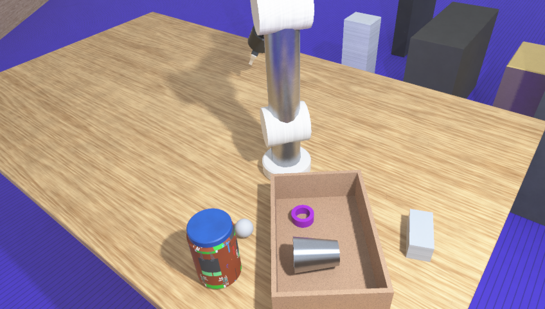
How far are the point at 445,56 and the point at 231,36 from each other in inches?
39.46

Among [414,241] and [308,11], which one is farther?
[414,241]

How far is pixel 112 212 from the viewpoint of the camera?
92.0cm

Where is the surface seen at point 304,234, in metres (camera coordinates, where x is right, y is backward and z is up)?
(0.067, -0.834, -0.169)

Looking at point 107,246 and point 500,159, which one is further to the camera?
point 500,159

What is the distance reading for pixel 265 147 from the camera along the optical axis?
107.5 cm

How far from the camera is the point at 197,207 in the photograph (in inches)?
36.07

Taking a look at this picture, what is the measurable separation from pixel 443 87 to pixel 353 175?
130.3 cm

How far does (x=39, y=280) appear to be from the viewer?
4.966ft

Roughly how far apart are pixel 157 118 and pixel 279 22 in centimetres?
63.9

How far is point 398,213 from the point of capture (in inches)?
34.22

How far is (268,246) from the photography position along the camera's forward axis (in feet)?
2.69

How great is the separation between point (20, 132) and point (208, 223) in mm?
842

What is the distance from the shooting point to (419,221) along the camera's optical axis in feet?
2.61

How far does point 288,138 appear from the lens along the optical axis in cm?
89.0

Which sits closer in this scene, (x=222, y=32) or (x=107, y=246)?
(x=107, y=246)

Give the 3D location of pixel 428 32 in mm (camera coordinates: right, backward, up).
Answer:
(762, -1931, 595)
